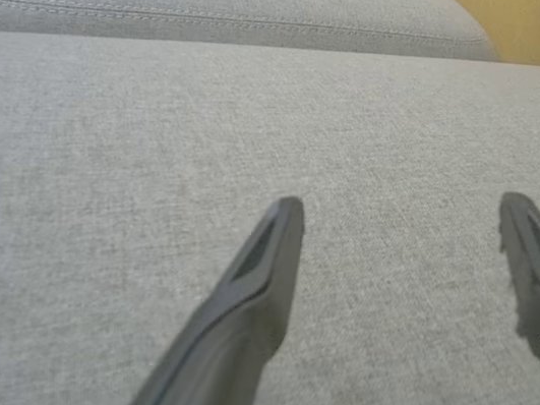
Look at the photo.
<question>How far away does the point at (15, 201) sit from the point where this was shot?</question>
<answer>~16.1 centimetres</answer>
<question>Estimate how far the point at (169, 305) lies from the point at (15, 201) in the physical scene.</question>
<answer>~5.9 centimetres</answer>
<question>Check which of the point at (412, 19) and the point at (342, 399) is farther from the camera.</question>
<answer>The point at (412, 19)</answer>
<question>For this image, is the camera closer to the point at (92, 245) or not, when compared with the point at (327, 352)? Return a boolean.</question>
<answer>False</answer>
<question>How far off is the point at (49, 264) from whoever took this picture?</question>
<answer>~14.4 centimetres</answer>
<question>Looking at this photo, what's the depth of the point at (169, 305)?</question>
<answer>~13.5 centimetres</answer>
